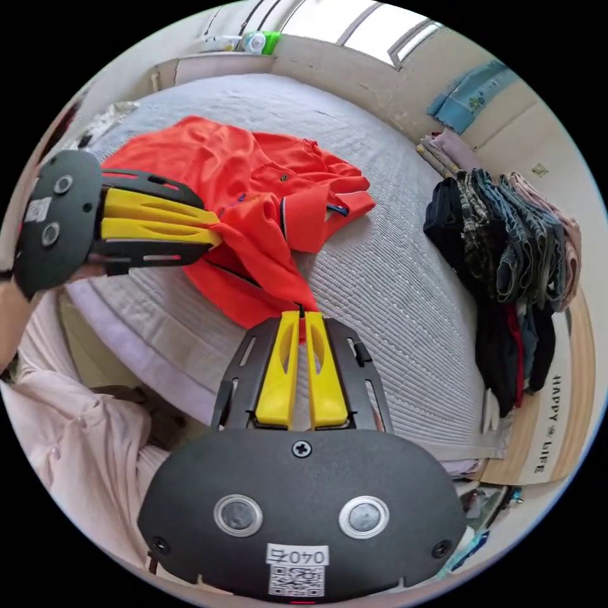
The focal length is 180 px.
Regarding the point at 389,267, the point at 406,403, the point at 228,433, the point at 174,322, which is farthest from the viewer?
the point at 389,267

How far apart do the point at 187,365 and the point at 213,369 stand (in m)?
0.03

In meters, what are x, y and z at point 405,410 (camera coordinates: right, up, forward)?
(0.173, -0.171, 0.252)

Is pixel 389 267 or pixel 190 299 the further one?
pixel 389 267

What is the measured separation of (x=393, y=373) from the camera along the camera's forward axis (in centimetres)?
26.1

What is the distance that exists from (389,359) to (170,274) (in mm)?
348

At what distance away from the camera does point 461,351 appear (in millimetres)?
350

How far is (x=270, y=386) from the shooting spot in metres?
0.07

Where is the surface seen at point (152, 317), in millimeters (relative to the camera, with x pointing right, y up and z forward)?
(-194, -8, 177)

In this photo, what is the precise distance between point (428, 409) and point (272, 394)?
0.36 m

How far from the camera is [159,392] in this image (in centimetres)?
16.1

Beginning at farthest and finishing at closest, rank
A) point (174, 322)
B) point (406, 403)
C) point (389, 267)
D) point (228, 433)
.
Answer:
point (389, 267)
point (406, 403)
point (174, 322)
point (228, 433)

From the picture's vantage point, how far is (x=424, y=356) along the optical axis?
293 mm

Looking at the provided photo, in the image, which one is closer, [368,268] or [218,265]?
[218,265]

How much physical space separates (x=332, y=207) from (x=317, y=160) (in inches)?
6.00

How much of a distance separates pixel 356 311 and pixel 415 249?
28.0cm

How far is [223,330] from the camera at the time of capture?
0.20 metres

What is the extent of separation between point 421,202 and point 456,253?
0.851 feet

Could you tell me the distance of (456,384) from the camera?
1.030 ft

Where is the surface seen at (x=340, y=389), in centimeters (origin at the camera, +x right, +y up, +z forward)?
(1.5, -3.3, 6.9)

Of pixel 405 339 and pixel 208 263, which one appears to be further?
pixel 405 339

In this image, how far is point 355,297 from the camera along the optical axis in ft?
0.88

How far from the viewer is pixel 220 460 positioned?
0.126ft
